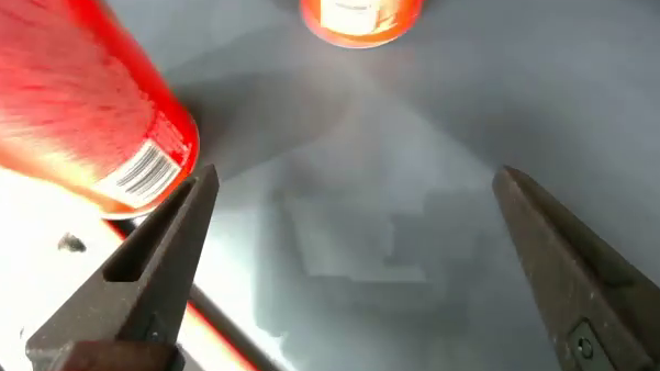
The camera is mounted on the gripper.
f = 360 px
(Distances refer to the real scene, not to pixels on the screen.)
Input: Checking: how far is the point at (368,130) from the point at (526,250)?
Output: Approx. 10.3 cm.
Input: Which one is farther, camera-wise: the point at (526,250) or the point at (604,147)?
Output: The point at (604,147).
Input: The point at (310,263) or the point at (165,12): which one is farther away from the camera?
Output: The point at (165,12).
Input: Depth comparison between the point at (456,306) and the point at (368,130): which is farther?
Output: The point at (368,130).
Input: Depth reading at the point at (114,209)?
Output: Approx. 15.0 cm.
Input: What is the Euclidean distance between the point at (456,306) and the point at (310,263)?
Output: Approx. 6.8 cm.
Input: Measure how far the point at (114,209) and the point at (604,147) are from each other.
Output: Approx. 24.1 cm.
